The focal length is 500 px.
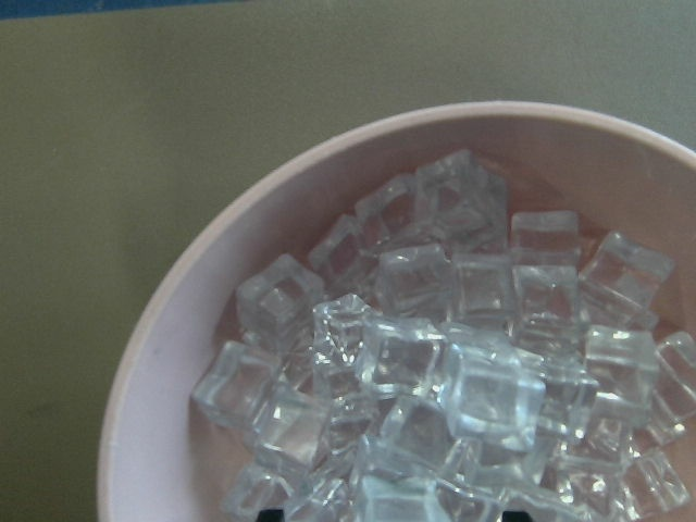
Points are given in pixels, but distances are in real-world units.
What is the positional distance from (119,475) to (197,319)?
0.150ft

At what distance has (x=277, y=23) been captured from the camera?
0.696ft

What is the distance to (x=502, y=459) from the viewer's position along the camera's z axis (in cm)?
16.5

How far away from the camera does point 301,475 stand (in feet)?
0.55

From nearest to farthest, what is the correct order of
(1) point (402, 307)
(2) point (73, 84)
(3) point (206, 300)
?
(3) point (206, 300) → (1) point (402, 307) → (2) point (73, 84)

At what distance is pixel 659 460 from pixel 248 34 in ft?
0.75

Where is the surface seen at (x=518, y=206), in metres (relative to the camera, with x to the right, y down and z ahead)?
(0.060, -0.019, 0.178)

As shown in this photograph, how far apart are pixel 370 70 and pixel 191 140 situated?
0.08 meters

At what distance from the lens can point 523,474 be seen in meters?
0.17

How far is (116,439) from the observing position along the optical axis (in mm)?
124

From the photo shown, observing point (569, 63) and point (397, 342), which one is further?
point (569, 63)

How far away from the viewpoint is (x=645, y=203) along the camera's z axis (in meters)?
0.15

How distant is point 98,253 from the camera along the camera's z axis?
0.22m

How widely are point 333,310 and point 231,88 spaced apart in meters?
0.11

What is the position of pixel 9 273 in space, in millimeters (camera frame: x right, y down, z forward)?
(-147, 6, 216)

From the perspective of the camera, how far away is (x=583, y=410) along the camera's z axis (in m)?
0.16

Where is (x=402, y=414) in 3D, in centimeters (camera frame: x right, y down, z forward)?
(1.7, 5.1, 16.4)

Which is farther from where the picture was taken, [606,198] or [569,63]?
[569,63]

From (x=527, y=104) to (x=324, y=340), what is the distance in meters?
0.10

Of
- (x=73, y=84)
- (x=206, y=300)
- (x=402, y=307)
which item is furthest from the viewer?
(x=73, y=84)

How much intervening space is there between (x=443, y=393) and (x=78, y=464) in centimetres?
17.3

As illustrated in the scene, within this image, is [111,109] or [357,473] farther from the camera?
[111,109]

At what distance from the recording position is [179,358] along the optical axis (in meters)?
0.15
